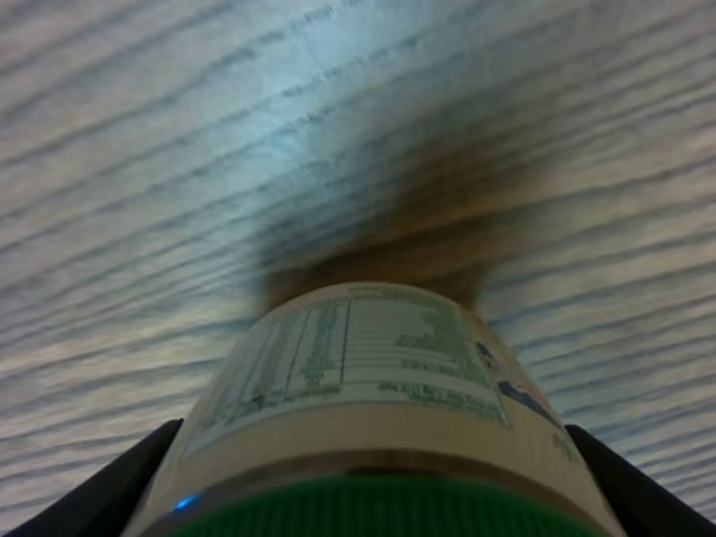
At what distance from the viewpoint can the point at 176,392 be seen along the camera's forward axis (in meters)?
0.141

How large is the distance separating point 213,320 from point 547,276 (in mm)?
86

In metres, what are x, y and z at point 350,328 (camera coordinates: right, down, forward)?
(-0.001, 0.010, 0.084)

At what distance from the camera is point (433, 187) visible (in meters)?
0.121

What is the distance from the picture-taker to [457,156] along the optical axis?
0.390 ft

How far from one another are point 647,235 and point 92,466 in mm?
162

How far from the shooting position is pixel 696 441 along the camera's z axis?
0.448 feet

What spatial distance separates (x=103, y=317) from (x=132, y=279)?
0.045ft

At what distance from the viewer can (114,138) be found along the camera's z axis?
12.3cm

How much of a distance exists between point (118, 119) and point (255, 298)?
0.053 m

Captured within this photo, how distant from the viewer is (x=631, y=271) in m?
0.124

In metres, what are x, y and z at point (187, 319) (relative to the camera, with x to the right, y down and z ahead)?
(-0.044, 0.013, 0.135)

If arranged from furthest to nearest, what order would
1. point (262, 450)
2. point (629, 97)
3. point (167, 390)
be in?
point (167, 390)
point (629, 97)
point (262, 450)

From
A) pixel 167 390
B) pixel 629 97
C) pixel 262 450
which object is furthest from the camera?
pixel 167 390

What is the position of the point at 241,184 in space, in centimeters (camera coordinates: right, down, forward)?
(-2.8, -2.0, 12.4)

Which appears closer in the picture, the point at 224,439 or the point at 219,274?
the point at 224,439

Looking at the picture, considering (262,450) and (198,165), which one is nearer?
(262,450)

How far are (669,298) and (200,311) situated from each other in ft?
0.391

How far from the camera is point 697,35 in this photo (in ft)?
0.355

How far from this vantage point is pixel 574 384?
13.4cm

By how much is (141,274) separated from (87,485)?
70 millimetres

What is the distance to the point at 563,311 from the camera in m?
0.128
